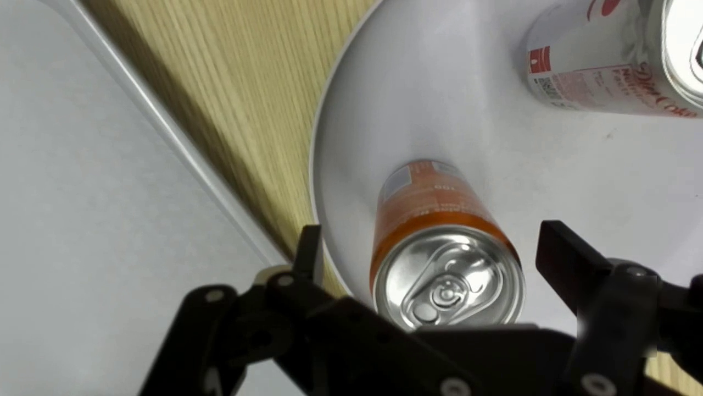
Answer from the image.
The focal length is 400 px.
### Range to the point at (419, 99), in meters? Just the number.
0.227

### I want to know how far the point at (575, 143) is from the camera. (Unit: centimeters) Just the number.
23.0

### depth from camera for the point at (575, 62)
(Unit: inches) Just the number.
6.4

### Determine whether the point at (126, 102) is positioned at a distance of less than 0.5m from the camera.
yes

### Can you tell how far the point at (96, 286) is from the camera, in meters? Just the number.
0.268

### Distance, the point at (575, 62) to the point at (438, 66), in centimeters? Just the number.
7.6

